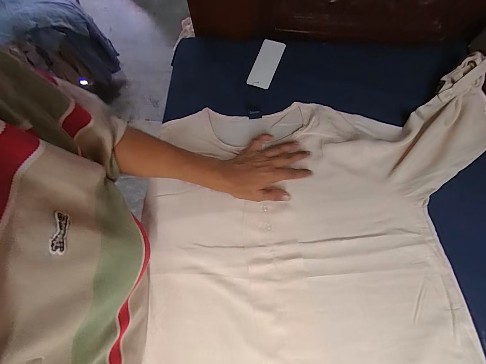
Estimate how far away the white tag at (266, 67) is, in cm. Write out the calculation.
Opposite edges: (275, 41), (256, 87)
Physical size ≈ 10.0 cm
Apparent size = sqrt((275 - 256)^2 + (87 - 41)^2) = 50 px
Focal length ≈ 250 px
Depth = focal length * physical size / apparent size = 250 * 10.0 / 50 = 50.0 cm
